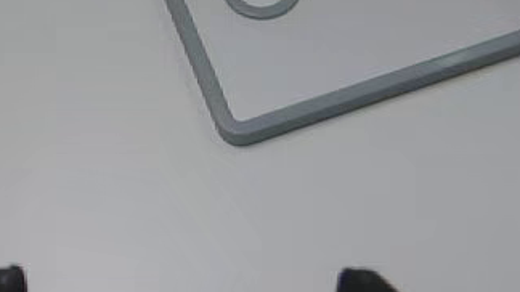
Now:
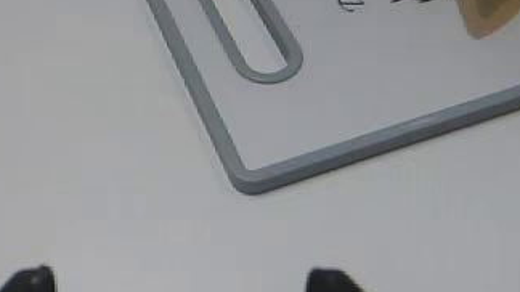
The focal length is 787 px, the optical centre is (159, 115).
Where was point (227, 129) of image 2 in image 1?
[215, 71]
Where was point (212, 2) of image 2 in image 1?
out of view
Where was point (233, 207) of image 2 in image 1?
[220, 161]
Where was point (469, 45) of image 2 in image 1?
out of view
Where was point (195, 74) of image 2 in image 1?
[181, 6]
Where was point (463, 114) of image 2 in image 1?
[474, 58]
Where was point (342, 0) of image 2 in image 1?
out of view
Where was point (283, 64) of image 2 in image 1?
out of view
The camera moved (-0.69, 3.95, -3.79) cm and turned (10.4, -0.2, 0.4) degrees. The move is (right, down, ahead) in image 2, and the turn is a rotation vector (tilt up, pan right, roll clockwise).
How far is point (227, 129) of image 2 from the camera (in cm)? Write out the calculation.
In image 1: (215, 71)
Lens distortion: small
Without the rotation = (215, 71) rotated by (-10.4, 0.2, -0.4) degrees = (218, 214)
Shift in y = 214 - 129 = 85 px
Pixels from centre = 214 - 115 = 99 px
Depth = (focal length × move down - pixels from centre × move ahead) / shift = (787 × 3.95 - 99 × (-3.79)) / 85 = (3108.65 - (-375.21)) / 85 = 3483.86 / 85 = 41.0 cm
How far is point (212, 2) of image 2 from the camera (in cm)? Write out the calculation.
In image 1: out of view, so can't triangulate
Depth by eye ≈ 46.0 cm
